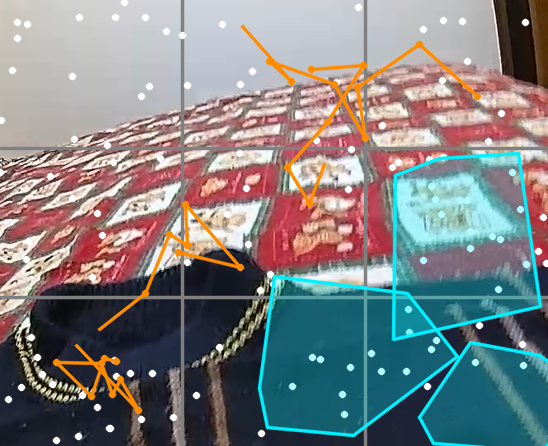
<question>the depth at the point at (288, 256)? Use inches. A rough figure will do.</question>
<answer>13</answer>
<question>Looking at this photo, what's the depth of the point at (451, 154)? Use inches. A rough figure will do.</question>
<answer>19</answer>
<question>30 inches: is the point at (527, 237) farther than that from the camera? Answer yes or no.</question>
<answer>No.</answer>
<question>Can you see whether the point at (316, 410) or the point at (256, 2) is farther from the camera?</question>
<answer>point at (256, 2)</answer>
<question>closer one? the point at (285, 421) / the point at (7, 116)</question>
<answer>point at (285, 421)</answer>
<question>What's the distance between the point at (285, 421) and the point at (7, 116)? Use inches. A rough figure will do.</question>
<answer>85</answer>
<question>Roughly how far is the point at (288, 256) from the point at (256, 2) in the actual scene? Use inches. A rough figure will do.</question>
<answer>74</answer>
